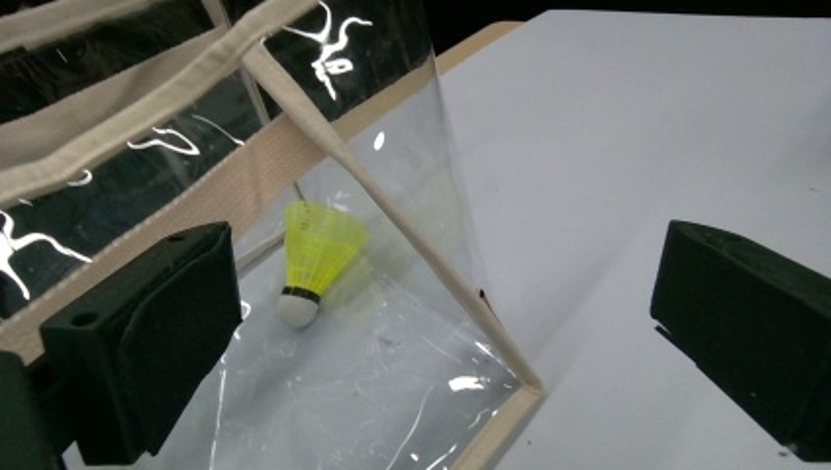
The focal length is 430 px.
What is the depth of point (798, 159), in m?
0.302
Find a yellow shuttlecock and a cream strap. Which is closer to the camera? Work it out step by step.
Yellow shuttlecock: pixel (328, 237), depth ≈ 29.8 cm
Cream strap: pixel (263, 67), depth ≈ 15.9 cm
Compare the depths: 15.9 < 29.8
Answer: cream strap
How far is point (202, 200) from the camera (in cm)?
14.7
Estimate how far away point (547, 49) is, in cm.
52.8
